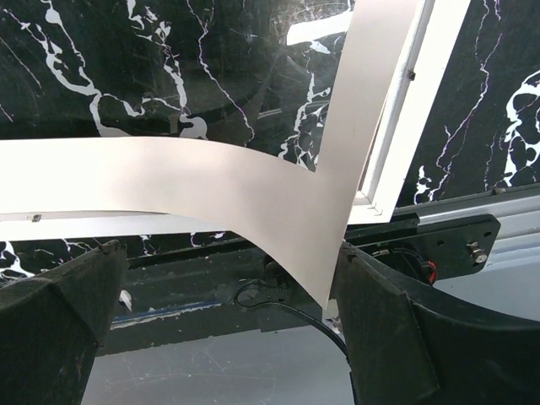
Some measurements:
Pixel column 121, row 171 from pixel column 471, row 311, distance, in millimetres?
about 194 millimetres
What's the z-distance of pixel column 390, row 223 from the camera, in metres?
about 0.307 metres
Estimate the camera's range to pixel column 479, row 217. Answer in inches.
about 12.5 inches
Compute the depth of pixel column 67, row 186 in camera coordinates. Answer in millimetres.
about 214 millimetres
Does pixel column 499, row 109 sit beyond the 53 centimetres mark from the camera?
no
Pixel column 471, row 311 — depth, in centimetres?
about 7.8 centimetres
